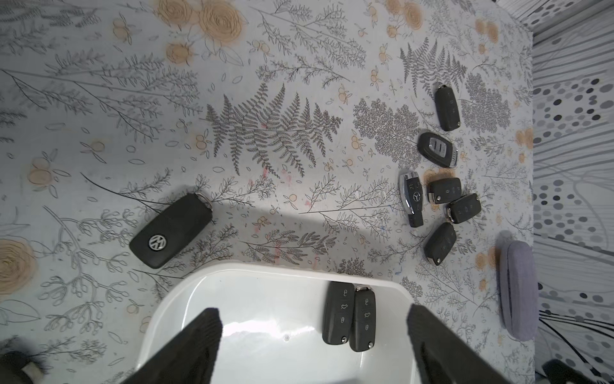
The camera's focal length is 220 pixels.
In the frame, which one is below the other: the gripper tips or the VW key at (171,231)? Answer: the gripper tips
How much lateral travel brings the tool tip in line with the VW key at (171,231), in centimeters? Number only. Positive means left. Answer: 12.1
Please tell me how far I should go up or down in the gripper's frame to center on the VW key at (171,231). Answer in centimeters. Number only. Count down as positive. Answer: 2.5
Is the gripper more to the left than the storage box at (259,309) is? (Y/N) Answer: N
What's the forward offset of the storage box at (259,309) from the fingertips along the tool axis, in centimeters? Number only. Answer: 8.7
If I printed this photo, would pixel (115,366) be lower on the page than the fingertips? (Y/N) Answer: Y
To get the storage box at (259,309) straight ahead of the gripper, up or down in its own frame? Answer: down
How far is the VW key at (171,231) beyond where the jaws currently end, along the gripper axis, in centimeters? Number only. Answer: 9.1
